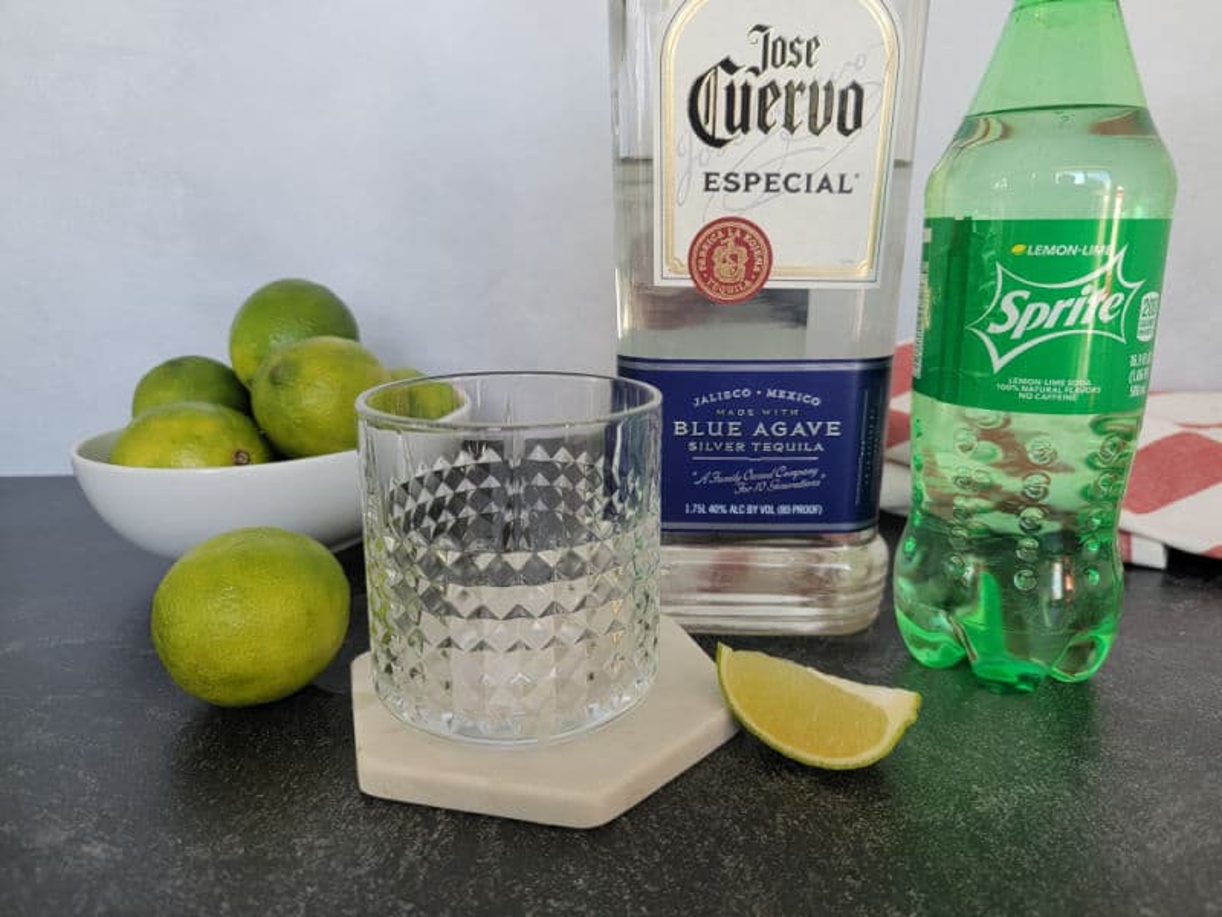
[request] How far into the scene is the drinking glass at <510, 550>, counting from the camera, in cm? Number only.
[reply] 36.4
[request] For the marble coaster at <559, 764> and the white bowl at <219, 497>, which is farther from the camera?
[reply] white bowl
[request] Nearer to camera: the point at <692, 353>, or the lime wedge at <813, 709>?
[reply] lime wedge at <813, 709>
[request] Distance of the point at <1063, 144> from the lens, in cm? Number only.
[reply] 38.2
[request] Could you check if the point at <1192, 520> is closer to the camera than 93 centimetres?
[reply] Yes.
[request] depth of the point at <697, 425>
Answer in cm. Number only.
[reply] 43.6
